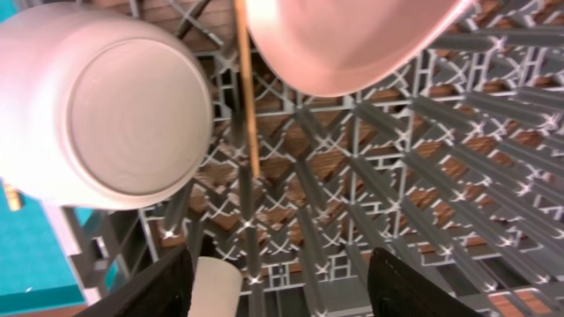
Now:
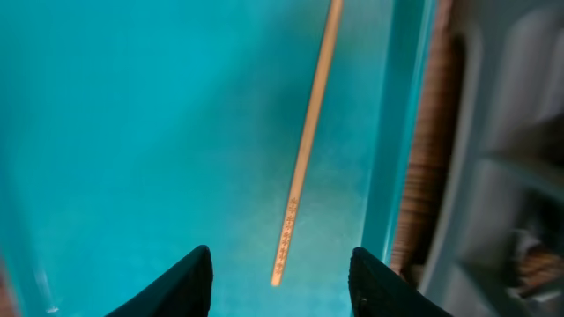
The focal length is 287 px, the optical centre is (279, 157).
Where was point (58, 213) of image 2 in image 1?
out of view
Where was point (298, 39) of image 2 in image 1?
out of view
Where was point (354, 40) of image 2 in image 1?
out of view
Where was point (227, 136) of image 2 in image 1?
out of view
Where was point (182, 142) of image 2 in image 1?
out of view
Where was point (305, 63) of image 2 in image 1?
out of view
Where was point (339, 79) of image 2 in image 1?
out of view
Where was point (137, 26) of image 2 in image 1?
out of view
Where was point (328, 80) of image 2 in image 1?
out of view
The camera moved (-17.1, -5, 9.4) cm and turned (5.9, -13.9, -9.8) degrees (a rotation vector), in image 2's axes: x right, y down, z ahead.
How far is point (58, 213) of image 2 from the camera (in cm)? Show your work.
In image 1: out of view, so can't triangulate
Estimated depth ~ 22.8 cm
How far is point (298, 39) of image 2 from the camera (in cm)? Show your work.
In image 1: out of view, so can't triangulate
Estimated depth ~ 16.1 cm
